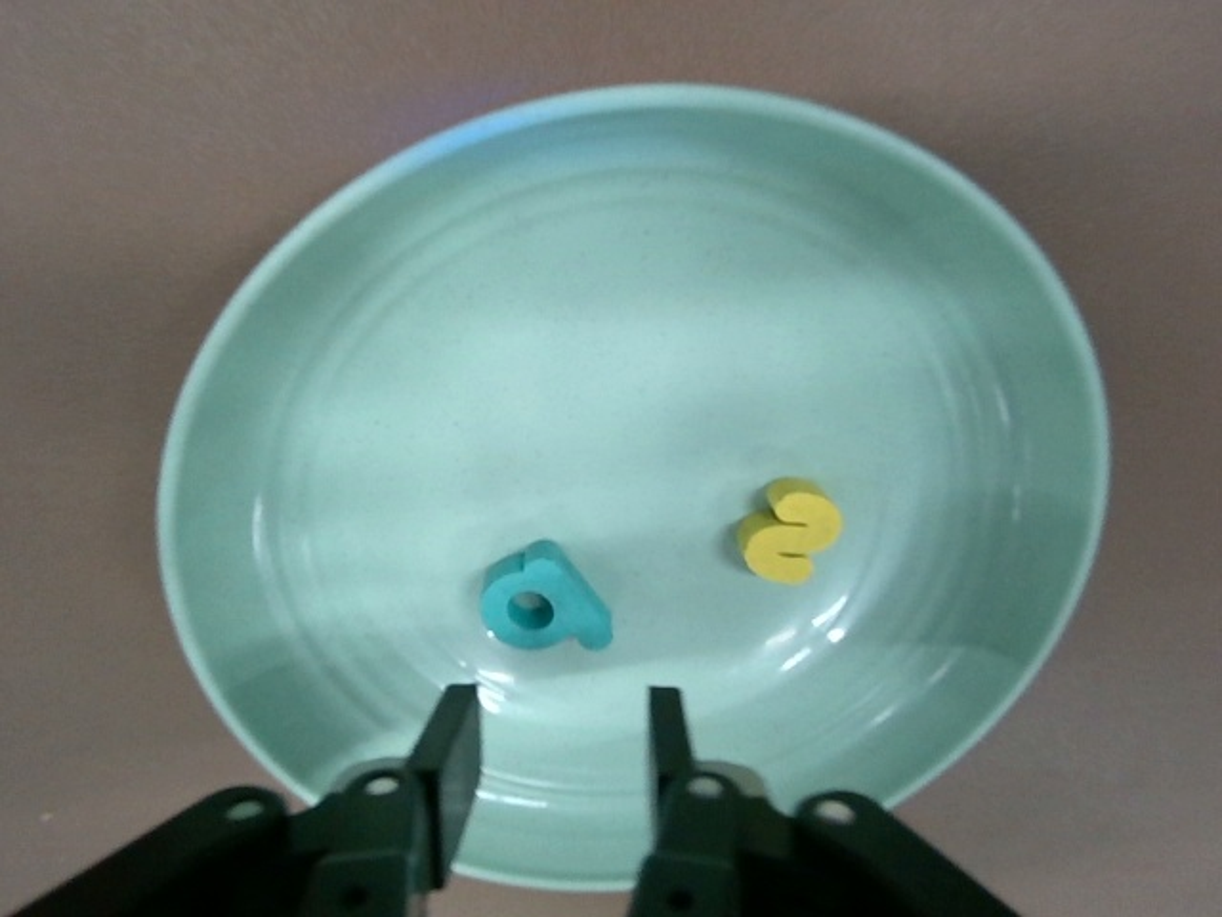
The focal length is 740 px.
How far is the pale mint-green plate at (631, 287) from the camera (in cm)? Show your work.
Physical size ≈ 18.8 cm
Edges: (172, 620), (1087, 340)
Apparent size = √((1087 − 172)² + (620 − 340)²) = 957 px
Distance = focal length × physical size ÷ apparent size = 740 × 18.8 ÷ 957 = 14.5 cm
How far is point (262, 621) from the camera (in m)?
0.17
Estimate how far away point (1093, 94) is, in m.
0.15
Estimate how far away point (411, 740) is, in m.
0.19
